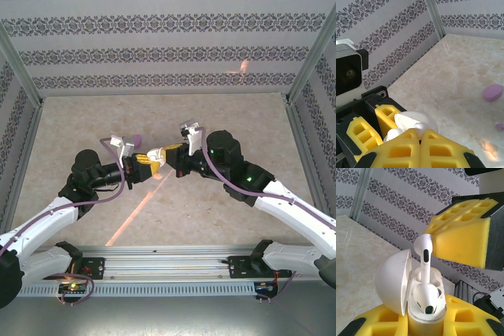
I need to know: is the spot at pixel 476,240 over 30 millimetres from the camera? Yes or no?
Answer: yes
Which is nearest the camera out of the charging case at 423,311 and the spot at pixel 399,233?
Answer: the charging case at 423,311
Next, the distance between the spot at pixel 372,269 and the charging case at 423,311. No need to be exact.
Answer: 489 millimetres
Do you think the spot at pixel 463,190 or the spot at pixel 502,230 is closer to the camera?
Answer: the spot at pixel 502,230
